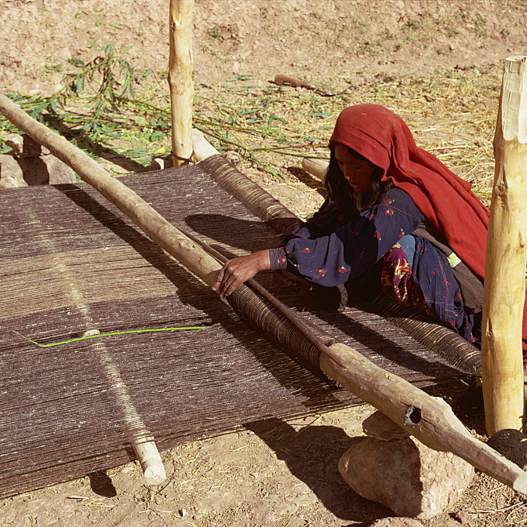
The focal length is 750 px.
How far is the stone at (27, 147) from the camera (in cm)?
495.7
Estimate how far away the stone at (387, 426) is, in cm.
245.9
